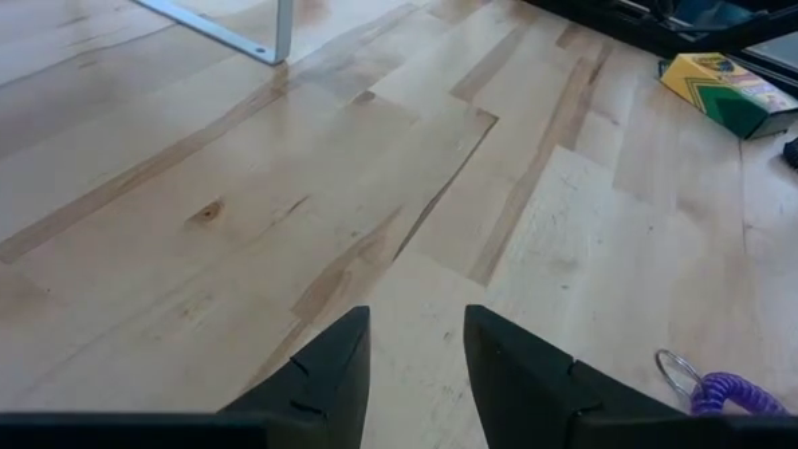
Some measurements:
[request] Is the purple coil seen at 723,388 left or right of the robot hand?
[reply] right
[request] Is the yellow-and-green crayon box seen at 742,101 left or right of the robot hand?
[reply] right
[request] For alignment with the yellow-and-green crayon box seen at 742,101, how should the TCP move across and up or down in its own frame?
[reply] right: 12 inches, up: 2 inches
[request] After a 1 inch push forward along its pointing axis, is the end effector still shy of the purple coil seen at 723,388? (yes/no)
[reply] yes
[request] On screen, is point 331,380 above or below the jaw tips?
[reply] below
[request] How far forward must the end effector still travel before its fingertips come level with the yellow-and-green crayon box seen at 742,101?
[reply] 12 inches
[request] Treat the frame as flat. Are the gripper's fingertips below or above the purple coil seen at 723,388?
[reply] above
